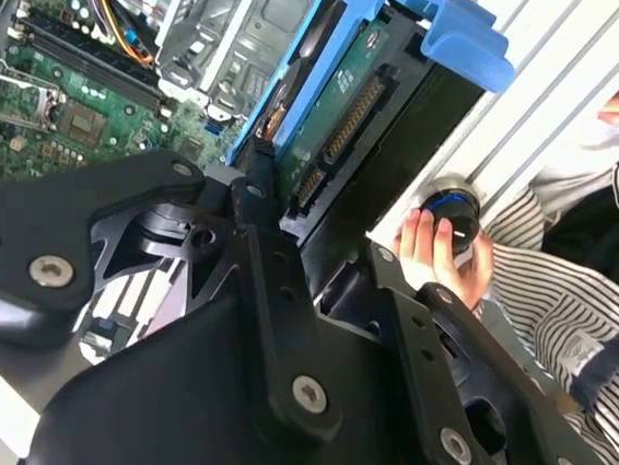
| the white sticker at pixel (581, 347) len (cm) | 5.7 |
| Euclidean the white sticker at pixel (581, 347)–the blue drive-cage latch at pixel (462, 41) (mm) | 701 |
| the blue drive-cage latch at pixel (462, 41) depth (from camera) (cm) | 9.6 |
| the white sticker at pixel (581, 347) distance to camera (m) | 0.614 |
